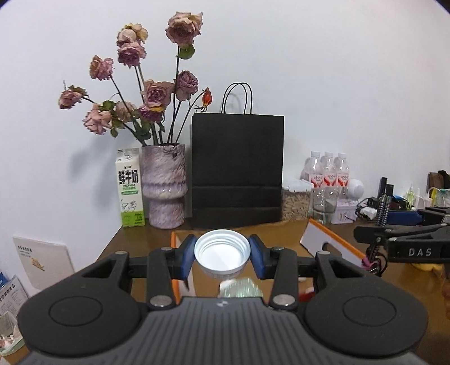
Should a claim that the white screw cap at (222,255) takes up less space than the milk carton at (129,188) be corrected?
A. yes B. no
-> B. no
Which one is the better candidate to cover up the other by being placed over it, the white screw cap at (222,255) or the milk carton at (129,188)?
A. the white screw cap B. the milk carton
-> B. the milk carton
